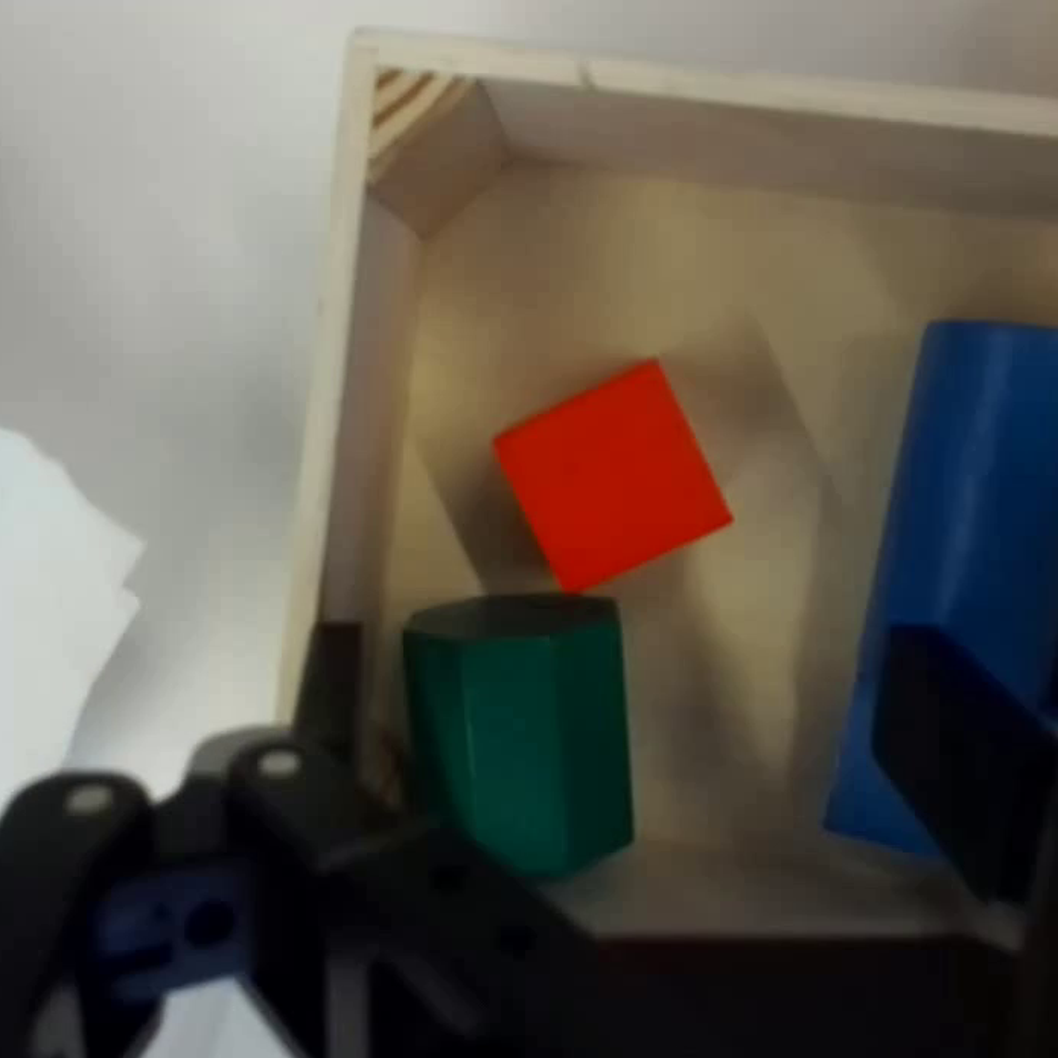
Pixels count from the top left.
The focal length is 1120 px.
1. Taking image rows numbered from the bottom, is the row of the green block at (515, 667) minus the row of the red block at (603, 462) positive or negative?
negative
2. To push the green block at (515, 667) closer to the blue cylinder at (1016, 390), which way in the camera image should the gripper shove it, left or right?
right
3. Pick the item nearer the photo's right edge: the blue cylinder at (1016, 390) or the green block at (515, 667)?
the blue cylinder
